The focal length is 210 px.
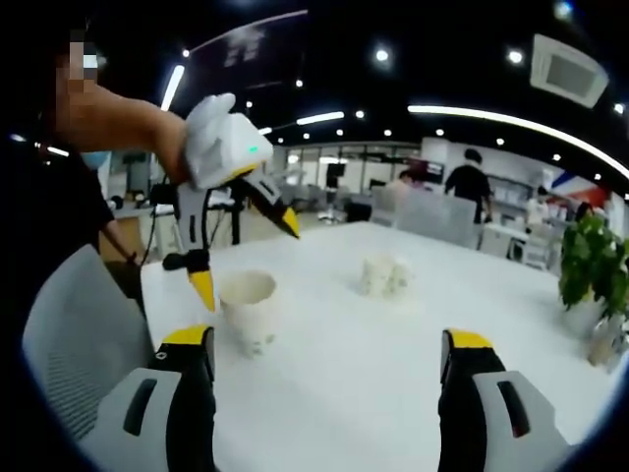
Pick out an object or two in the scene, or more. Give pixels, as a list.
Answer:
- grey chair (69, 324)
- potted green plant (591, 261)

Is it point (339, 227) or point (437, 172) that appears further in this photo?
point (437, 172)

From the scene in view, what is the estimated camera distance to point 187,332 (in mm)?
84

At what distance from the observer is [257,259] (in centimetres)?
58.3

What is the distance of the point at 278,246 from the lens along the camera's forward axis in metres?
0.711

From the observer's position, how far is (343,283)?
48.8 centimetres

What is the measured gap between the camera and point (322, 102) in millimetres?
3855

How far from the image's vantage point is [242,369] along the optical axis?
21.5cm

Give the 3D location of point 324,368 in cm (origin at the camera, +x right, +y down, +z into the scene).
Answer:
(0.1, 17.2, 23.8)

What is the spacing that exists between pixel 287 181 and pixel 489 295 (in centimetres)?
592.7

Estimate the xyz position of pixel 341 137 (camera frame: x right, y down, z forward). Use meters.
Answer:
(0.497, -2.914, 5.462)

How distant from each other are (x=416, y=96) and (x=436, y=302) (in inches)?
155.47

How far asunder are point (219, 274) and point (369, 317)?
0.354 meters

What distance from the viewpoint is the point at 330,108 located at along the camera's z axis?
4121 mm

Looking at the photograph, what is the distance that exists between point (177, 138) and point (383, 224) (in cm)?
247.7

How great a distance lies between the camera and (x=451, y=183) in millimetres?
2034

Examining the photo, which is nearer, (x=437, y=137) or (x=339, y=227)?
(x=339, y=227)

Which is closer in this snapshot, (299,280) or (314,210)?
(299,280)
